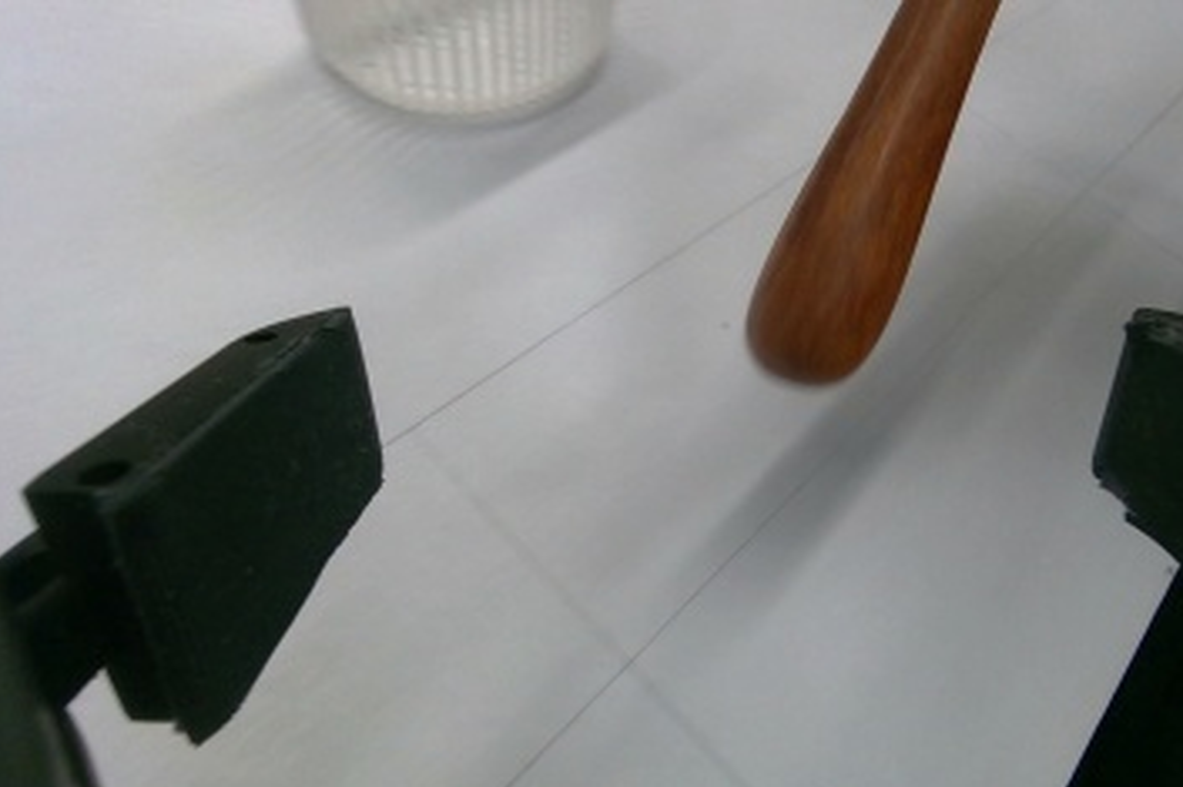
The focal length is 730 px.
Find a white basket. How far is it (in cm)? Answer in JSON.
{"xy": [480, 58], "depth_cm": 26.0}
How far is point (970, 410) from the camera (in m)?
0.262
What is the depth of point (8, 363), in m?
0.201
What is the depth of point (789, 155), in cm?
31.3
